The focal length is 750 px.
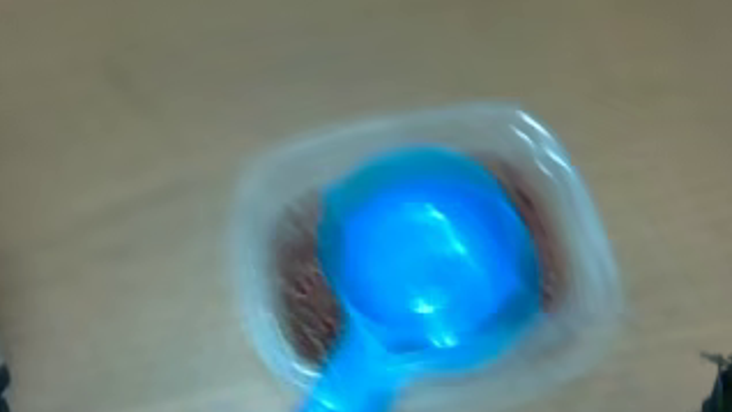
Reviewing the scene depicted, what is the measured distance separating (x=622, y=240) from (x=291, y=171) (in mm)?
183

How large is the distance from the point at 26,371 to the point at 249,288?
0.133 metres

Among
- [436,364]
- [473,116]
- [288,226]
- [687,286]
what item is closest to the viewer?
[436,364]

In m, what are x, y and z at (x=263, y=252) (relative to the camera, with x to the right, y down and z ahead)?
(-0.050, 0.022, 0.366)

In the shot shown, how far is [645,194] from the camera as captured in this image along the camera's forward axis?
1.370 feet

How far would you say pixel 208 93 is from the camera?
17.46 inches

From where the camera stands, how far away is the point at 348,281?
14.00 inches

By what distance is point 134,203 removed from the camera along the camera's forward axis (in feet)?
1.379

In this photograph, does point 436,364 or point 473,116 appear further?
point 473,116

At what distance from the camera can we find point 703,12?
456 mm

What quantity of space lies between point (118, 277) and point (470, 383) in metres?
0.194

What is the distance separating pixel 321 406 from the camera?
0.307m

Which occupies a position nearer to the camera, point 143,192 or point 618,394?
point 618,394

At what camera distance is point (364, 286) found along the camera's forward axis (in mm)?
365

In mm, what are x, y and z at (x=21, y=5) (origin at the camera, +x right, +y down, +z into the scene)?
(-224, -130, 467)

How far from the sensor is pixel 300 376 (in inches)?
13.66

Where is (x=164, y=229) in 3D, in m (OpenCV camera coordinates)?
(-0.112, 0.012, 0.415)

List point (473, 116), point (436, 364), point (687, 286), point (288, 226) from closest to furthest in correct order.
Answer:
point (436, 364) < point (288, 226) < point (687, 286) < point (473, 116)

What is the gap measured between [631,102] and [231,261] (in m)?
0.247

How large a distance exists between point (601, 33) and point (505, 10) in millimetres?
60

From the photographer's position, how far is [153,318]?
399 millimetres

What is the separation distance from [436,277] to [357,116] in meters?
0.116
